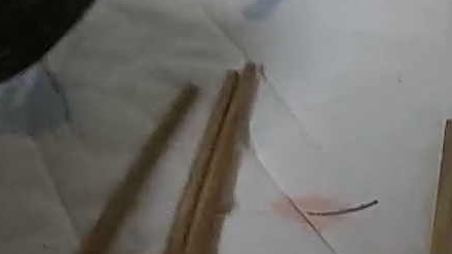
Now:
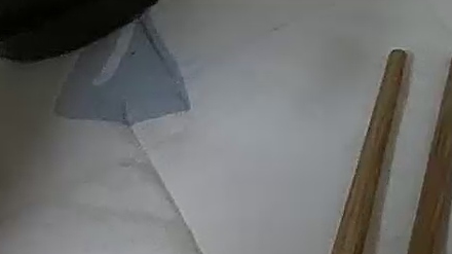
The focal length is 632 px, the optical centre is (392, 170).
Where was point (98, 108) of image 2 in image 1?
[11, 126]
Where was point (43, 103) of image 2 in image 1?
out of view
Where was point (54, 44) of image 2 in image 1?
out of view
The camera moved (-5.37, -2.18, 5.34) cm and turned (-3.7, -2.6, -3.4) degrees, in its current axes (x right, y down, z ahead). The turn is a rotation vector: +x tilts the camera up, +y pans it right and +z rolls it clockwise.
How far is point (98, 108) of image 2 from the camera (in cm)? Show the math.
In image 1: (11, 126)
Lens distortion: too large to triangulate
Depth ≈ 16.6 cm
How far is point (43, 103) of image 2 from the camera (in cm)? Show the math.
In image 1: out of view, so can't triangulate
Depth ≈ 17.0 cm
